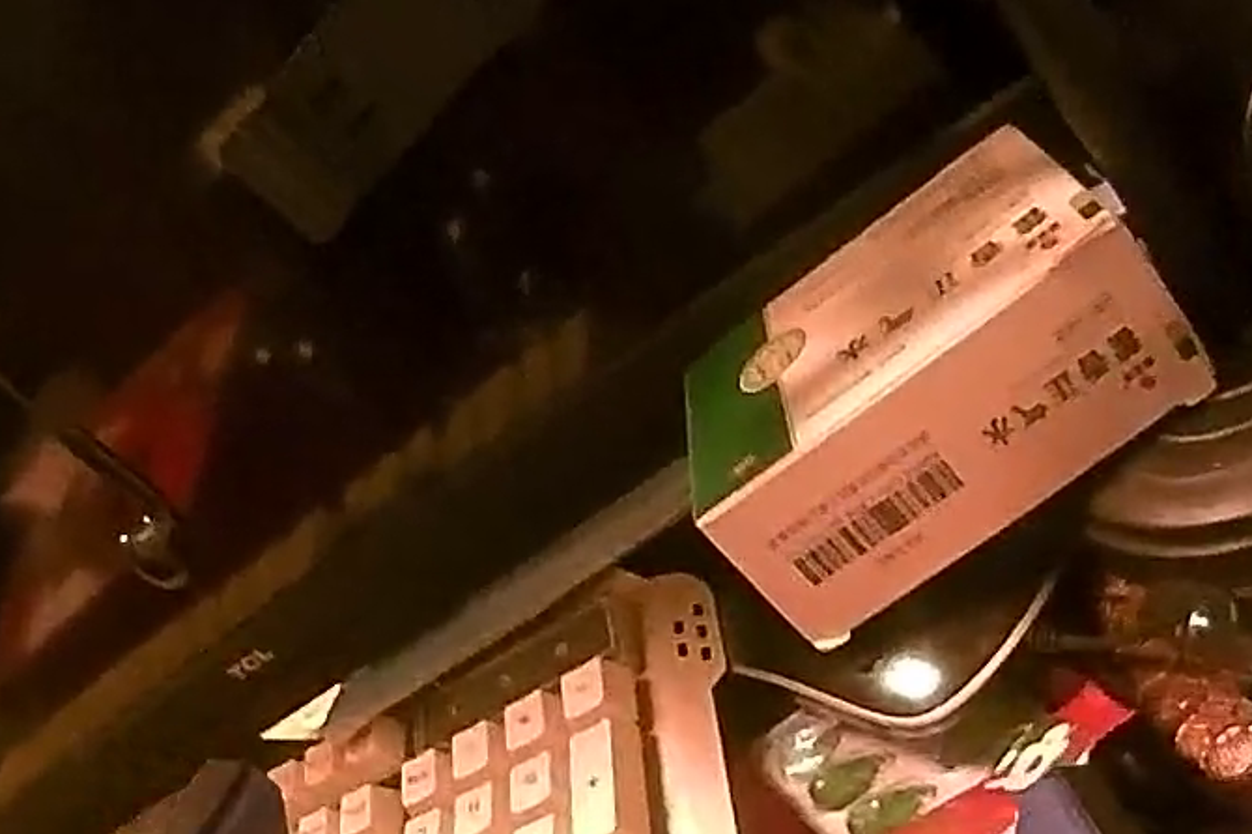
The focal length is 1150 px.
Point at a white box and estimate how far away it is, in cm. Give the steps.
Location: (989, 333)
Edges: (703, 530), (1137, 237)
Size in pixels = sqrt((1137 - 703)**2 + (530 - 237)**2) = 524 px
Physical size ~ 9.9 cm
Depth = focal length * physical size / size in pixels = 1150 * 9.9 / 524 = 21.7 cm
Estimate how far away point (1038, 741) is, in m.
0.208
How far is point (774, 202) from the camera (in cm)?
27.6
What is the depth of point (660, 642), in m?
0.297
